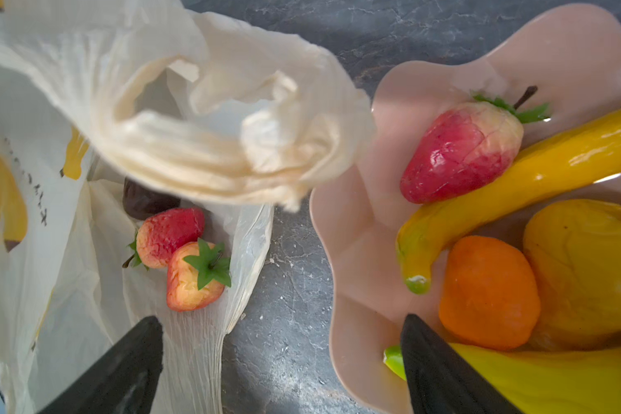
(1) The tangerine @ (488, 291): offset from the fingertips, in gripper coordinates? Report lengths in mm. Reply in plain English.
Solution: In the end effector's own frame, reaching the tangerine @ (488, 291) takes a move of 113 mm right, 31 mm down and 49 mm forward.
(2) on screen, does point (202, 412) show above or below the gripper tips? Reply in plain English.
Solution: Point (202, 412) appears below the gripper tips in the picture.
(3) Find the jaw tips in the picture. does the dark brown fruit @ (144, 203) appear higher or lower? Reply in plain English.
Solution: The dark brown fruit @ (144, 203) is higher in the picture.
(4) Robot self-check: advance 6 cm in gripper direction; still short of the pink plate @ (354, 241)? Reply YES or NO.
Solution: YES
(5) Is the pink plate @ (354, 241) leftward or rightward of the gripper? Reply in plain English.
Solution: With the gripper as reference, the pink plate @ (354, 241) sits to the right.
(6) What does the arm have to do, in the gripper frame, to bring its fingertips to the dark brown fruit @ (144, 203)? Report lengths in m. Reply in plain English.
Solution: The fingertips will meet the dark brown fruit @ (144, 203) after a gripper-frame move of 0.144 m left, 0.059 m down and 0.184 m forward.
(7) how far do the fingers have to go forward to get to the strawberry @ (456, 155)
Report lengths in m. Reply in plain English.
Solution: The along-axis distance from the fingertips to the strawberry @ (456, 155) works out to 0.094 m.
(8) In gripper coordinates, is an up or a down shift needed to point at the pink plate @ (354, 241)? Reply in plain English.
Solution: In the gripper's own frame, pointing straight at the pink plate @ (354, 241) requires the gripper to move down.
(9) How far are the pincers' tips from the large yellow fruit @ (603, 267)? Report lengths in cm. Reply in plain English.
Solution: Right now, the large yellow fruit @ (603, 267) is 15.8 cm from the gripper tips.
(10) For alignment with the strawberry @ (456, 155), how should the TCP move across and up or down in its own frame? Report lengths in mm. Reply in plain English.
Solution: The in-plane displacement from the gripper axis to the strawberry @ (456, 155) amounts to 105 mm right and 27 mm up.
